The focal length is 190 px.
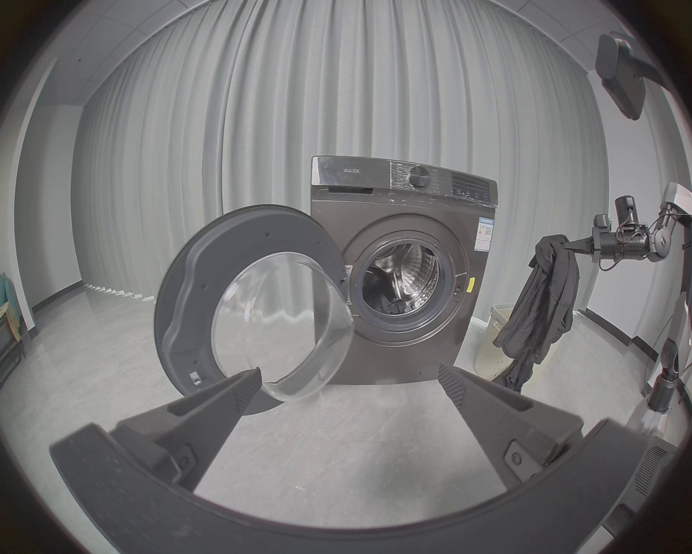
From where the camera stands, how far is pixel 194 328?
0.221m

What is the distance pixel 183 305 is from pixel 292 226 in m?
0.223

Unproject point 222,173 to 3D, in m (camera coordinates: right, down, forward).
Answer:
(-0.730, -0.599, 0.893)

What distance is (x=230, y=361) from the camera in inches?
10.83

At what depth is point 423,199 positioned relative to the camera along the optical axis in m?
0.487

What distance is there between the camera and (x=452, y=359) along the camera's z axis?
2.298 ft

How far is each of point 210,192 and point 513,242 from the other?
2.027m

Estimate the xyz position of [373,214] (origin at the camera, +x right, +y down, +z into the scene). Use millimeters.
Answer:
(75, -170, 504)

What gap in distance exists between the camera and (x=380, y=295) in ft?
2.821

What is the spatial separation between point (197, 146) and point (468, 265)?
1.575 metres

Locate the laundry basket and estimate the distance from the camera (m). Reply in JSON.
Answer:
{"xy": [489, 338], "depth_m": 0.697}

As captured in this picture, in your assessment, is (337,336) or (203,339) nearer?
(203,339)

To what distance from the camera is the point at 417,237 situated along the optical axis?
0.533 meters

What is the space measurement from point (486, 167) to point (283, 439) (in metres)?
1.661

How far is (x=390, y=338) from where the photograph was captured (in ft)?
2.119

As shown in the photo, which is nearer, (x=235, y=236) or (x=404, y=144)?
(x=235, y=236)

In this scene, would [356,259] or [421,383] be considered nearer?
[356,259]

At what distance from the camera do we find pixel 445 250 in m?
0.551
